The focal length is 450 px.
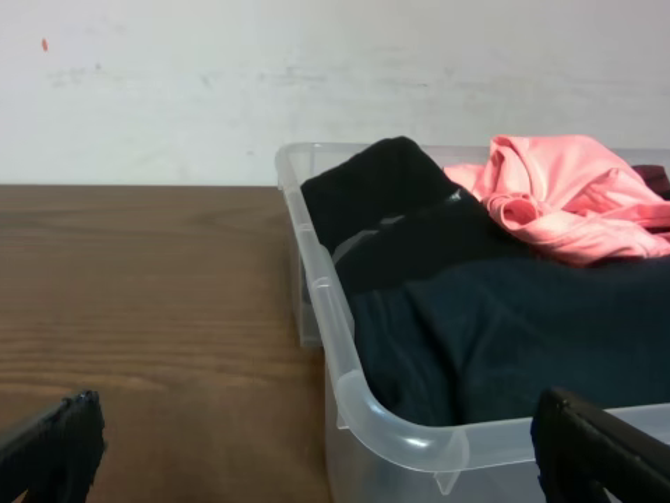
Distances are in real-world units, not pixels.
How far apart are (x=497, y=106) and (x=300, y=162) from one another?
39.3 centimetres

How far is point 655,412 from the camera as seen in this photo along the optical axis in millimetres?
163

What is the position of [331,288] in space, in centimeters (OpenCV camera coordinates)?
(-0.2, 1.6, 19.8)

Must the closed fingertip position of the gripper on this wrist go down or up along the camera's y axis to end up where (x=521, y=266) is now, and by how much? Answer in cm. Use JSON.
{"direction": "up", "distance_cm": 2.7}

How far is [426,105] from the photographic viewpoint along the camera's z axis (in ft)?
2.008

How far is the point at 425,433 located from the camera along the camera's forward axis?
0.463 ft

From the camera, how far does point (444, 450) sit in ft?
0.462

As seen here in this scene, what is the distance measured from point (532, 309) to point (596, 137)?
23.51 inches

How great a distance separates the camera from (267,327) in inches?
14.72

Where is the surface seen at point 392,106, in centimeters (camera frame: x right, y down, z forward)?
(7.6, -19.1, 60.4)

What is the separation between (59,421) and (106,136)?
1.840ft

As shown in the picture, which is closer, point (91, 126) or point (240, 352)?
point (240, 352)

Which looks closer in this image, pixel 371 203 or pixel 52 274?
pixel 371 203

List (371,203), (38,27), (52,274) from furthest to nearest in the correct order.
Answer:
1. (38,27)
2. (52,274)
3. (371,203)

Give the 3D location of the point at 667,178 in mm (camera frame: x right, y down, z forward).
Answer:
(298, -66, 421)

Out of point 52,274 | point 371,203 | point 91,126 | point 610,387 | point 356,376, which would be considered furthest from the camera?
point 91,126

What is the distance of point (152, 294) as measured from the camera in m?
0.396

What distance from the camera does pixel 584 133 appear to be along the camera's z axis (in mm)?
682

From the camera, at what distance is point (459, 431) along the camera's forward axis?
144 mm

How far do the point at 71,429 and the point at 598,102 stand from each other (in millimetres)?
757

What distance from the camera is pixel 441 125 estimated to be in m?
0.631

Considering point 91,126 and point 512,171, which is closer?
point 512,171

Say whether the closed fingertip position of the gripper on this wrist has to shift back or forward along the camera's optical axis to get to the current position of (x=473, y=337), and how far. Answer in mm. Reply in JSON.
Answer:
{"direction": "forward", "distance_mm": 105}

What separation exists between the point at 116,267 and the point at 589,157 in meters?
0.419

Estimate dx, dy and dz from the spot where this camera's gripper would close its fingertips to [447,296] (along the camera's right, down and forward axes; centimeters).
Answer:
(5.9, -1.3, 12.2)

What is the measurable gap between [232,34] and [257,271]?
28.9 centimetres

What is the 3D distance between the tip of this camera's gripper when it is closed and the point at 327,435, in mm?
205
